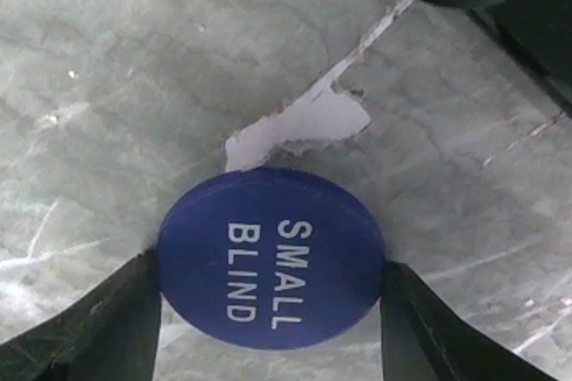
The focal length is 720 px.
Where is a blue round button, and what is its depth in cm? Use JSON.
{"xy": [272, 252], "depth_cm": 14.2}
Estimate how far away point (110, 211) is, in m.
0.143
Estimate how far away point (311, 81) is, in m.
0.125
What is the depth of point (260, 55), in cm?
12.2
